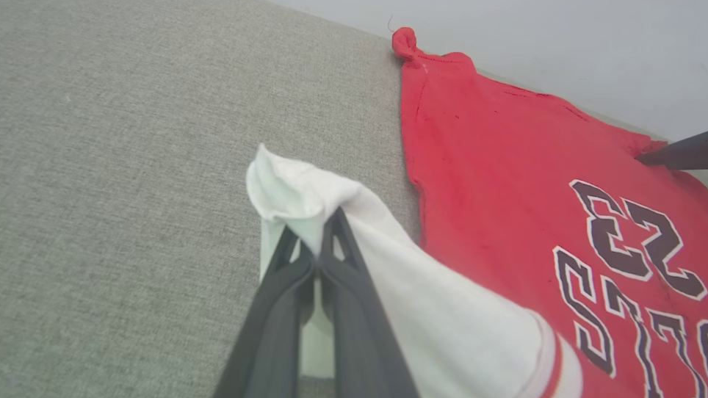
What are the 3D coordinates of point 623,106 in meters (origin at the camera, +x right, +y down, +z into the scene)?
(0.480, -0.167, 0.652)

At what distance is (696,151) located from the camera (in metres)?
0.323

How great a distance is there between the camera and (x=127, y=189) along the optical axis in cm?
16.5

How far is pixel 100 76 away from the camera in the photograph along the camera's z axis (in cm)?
20.8

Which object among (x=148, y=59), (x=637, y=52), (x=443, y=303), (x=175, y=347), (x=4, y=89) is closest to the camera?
(x=443, y=303)

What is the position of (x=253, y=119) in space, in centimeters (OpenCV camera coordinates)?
(-6.3, -5.0, 22.2)

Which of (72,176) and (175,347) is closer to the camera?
(175,347)

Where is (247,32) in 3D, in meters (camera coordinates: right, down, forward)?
(-0.092, -0.144, 0.301)

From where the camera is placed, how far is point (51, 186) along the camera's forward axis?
0.507ft

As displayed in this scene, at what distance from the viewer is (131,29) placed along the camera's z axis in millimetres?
252

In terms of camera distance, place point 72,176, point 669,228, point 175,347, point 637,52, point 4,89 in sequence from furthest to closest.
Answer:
1. point 637,52
2. point 669,228
3. point 4,89
4. point 72,176
5. point 175,347

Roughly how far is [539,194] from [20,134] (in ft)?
1.038

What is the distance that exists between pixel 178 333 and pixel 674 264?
320mm

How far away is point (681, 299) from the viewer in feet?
0.784

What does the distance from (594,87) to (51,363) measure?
30.36 inches

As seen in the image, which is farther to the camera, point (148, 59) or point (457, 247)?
point (148, 59)

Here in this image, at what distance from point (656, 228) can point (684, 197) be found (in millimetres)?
91

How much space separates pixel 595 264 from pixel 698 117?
2.198 feet

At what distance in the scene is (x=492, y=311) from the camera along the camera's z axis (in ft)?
0.366

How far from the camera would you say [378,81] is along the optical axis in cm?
30.9

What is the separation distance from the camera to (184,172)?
181mm

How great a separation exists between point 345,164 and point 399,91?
11.8 centimetres

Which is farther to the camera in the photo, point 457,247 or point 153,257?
point 457,247
